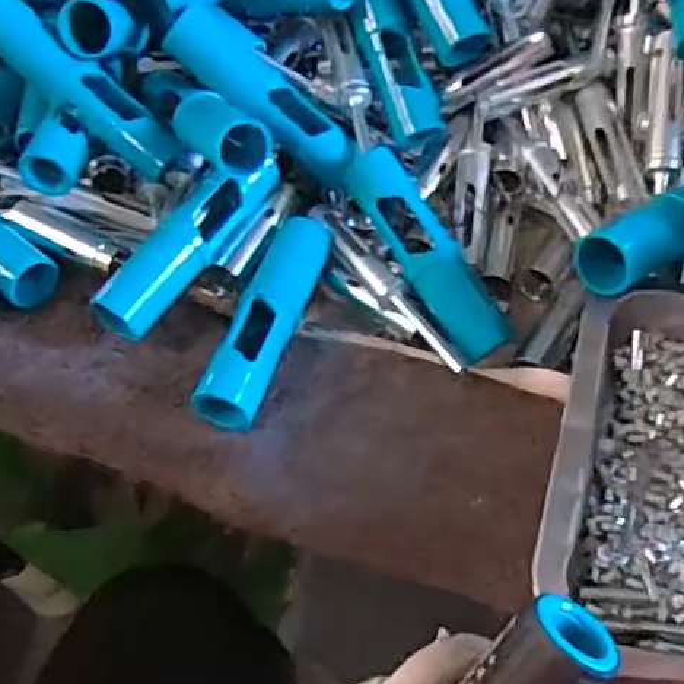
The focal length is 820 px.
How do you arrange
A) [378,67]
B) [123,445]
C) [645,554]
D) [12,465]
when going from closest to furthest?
[645,554]
[123,445]
[378,67]
[12,465]

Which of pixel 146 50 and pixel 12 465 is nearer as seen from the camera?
pixel 146 50

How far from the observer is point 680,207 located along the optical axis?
1.246 ft

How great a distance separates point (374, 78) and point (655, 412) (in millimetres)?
236

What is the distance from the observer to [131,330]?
39.7 centimetres

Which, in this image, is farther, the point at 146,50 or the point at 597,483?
the point at 146,50

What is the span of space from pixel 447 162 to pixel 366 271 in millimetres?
92

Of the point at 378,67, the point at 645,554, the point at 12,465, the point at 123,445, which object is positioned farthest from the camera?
the point at 12,465

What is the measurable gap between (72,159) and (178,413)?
0.151m

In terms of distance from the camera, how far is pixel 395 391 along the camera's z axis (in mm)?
403

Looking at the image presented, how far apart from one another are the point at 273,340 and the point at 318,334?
39 mm

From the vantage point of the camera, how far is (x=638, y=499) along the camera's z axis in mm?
358

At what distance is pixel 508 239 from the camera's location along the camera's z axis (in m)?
0.467

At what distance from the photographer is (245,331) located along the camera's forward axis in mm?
401

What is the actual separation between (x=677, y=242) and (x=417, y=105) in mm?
160

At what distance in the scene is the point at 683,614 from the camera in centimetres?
32.9

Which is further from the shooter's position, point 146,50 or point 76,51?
point 146,50

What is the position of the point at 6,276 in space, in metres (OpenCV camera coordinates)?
(-0.172, -0.034, 0.417)

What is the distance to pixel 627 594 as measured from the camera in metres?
0.334

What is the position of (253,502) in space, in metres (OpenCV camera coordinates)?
(-0.042, 0.076, 0.387)

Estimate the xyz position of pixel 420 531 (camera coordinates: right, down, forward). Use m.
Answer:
(0.036, 0.087, 0.375)

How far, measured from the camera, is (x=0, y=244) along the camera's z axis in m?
0.431

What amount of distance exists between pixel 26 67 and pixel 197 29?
94 millimetres
